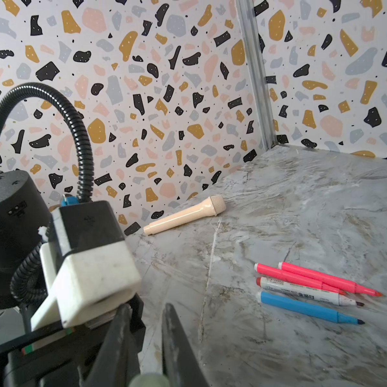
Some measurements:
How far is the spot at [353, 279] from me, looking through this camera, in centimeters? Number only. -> 38.5
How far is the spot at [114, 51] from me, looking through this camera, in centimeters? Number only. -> 56.1
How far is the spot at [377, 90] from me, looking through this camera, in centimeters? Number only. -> 56.8
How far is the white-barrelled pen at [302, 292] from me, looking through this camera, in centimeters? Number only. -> 37.1
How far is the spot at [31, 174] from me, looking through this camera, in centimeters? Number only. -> 53.3
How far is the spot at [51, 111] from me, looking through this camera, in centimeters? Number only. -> 52.0
